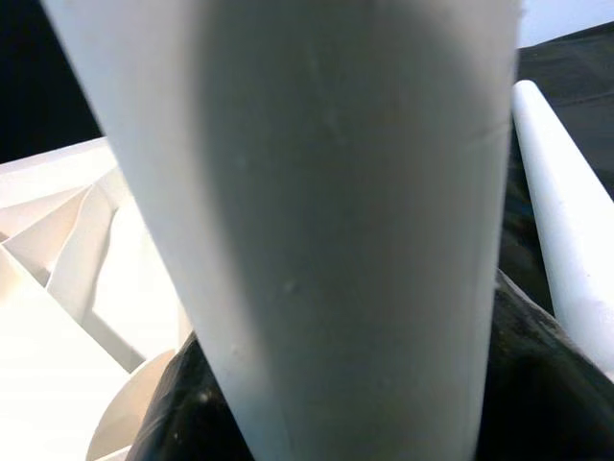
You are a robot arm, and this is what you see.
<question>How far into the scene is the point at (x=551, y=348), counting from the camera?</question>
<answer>~61 millimetres</answer>
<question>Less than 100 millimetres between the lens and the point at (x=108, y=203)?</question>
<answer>nope</answer>
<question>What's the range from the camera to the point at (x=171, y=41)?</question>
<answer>~43 millimetres</answer>
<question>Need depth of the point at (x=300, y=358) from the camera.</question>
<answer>~57 millimetres</answer>
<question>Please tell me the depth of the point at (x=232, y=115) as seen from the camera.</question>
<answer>~44 millimetres</answer>
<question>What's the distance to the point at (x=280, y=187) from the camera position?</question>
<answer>~47 millimetres</answer>
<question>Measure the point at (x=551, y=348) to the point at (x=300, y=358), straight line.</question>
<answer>~40 millimetres</answer>
